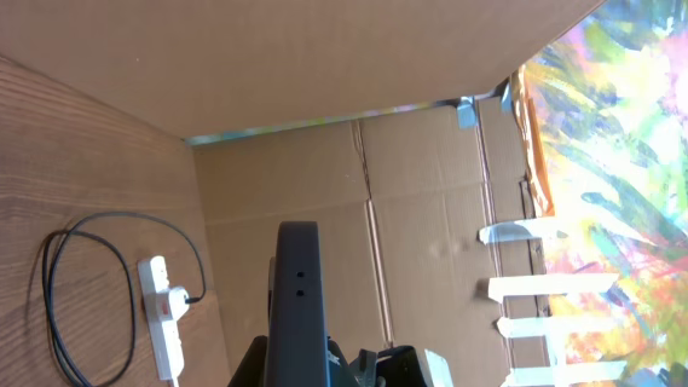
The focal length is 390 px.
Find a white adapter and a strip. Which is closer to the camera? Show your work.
White adapter: at (165, 304), depth ≈ 62.9 cm
Strip: at (558, 283), depth ≈ 99.1 cm
Compare the depths: 62.9 < 99.1
Closer to the camera: white adapter
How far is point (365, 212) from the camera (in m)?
1.013
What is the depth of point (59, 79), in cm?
50.0
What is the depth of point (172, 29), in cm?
42.7
